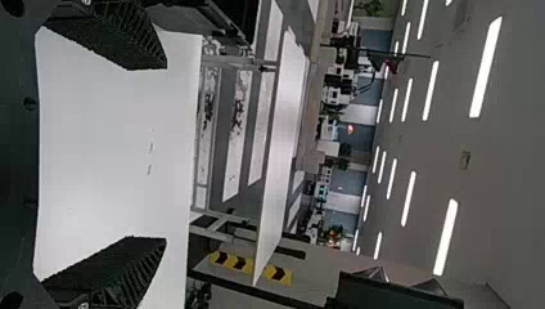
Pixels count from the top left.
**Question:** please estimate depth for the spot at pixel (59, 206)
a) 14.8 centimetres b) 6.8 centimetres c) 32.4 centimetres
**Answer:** c

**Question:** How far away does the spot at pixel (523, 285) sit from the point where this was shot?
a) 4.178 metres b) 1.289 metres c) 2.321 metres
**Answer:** c

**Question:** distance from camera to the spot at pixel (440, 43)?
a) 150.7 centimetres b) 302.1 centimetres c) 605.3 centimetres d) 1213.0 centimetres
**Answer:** c

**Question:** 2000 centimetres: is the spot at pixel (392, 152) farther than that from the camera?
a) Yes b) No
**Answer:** b

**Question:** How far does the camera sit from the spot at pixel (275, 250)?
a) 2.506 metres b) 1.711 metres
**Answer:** a

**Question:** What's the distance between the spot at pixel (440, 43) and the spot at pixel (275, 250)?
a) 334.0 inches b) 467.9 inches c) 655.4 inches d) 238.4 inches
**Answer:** d

